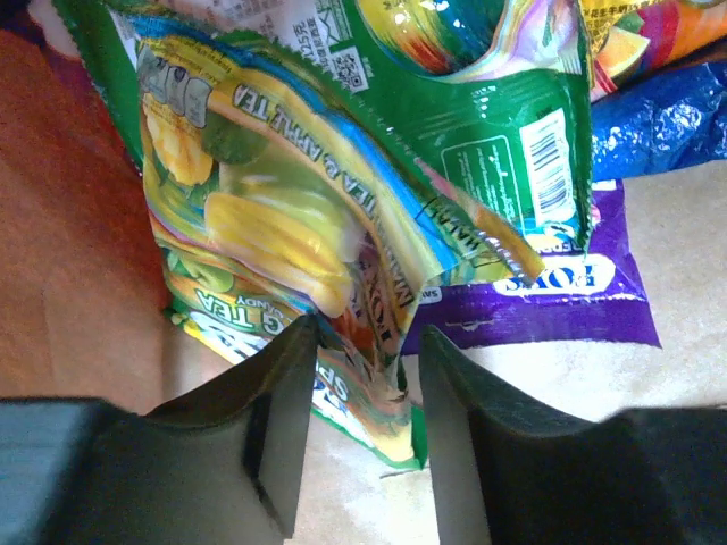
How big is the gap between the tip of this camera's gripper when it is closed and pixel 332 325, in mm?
20

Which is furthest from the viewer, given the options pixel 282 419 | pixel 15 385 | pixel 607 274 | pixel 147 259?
pixel 147 259

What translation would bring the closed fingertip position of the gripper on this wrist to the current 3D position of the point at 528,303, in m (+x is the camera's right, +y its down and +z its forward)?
(0.062, -0.008, 0.023)

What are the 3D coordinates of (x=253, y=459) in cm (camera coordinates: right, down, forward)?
(-1.8, 2.8, 6.7)

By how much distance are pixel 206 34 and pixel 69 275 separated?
0.100m

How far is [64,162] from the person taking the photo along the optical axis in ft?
0.584

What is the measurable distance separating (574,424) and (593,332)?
0.110 meters

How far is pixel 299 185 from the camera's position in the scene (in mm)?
113

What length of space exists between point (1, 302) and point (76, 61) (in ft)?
0.329

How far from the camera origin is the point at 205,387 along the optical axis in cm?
8.8

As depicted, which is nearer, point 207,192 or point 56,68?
point 207,192

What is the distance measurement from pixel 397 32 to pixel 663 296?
13.4cm

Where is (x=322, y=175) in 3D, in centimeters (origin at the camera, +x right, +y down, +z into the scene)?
(-1.2, -2.4, 10.7)

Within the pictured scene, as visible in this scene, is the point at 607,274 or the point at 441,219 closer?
the point at 441,219

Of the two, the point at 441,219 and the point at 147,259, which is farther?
the point at 147,259

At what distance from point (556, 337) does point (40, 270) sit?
18.5 centimetres

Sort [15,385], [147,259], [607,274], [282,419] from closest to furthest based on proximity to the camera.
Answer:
[282,419], [15,385], [607,274], [147,259]

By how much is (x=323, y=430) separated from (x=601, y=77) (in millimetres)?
176

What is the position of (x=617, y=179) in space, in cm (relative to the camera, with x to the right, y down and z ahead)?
(9.7, -3.8, 17.4)

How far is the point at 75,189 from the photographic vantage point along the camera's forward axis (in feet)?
0.588

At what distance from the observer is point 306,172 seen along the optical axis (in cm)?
10.9

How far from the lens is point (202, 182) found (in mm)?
129

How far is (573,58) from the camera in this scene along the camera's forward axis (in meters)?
0.131

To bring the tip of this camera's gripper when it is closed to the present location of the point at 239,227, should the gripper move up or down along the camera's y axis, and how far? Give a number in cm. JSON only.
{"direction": "up", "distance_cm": 3.3}

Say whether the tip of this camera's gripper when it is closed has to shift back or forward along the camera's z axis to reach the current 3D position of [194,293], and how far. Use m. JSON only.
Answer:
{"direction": "forward", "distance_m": 0.021}

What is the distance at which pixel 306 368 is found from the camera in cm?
11.5

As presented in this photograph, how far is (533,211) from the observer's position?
0.146m
